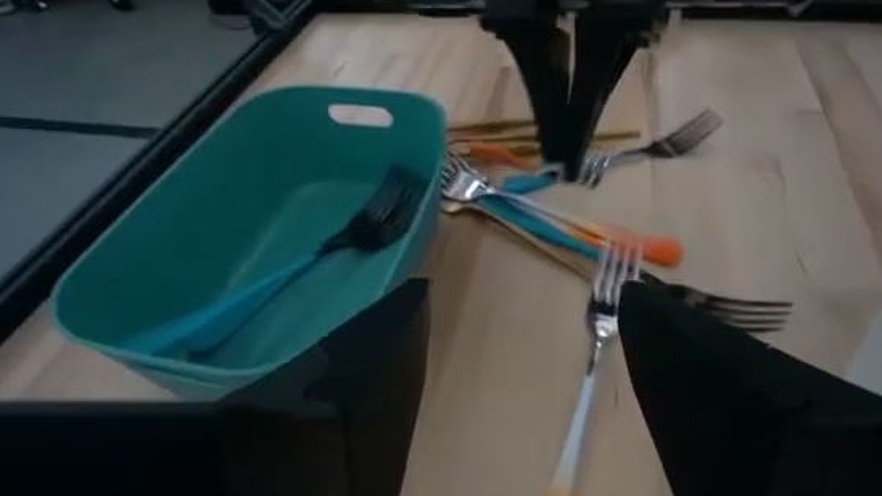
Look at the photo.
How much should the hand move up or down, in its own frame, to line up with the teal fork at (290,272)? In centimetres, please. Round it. 9 cm down
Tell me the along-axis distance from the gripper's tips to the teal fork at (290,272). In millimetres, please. 196 mm
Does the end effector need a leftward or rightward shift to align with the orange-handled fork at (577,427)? Right
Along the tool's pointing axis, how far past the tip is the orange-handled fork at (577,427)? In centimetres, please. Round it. 11 cm
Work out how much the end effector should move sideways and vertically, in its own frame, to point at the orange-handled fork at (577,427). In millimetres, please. 34 mm right; 129 mm down
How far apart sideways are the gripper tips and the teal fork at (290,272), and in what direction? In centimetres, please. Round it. 13 cm left
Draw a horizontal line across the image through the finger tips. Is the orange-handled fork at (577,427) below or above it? Below
